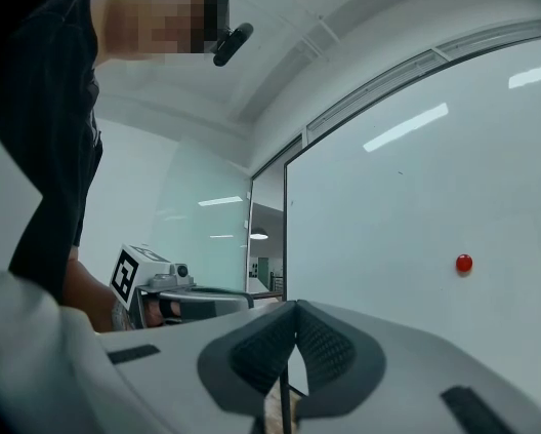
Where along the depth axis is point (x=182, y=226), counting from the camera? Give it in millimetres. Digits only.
1233
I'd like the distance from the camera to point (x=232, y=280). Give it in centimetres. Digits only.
141.5
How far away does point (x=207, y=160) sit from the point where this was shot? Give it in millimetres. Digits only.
1503
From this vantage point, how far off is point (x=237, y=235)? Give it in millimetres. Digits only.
1570
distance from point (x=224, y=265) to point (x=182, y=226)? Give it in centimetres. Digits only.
51.0
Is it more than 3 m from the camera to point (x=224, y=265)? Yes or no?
no
